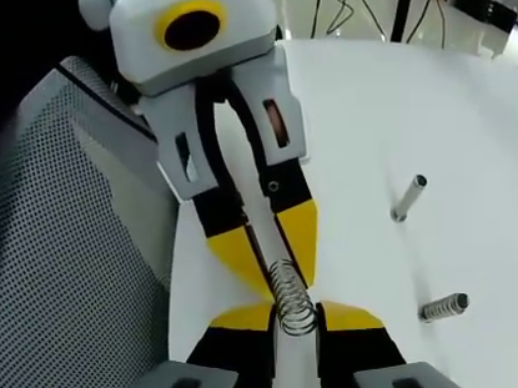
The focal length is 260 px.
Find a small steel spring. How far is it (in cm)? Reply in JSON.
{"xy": [292, 300], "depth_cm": 11.6}
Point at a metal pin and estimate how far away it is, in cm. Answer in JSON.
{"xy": [417, 186], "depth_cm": 18.7}
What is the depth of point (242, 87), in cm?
12.8
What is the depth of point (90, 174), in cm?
17.5
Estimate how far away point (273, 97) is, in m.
0.131
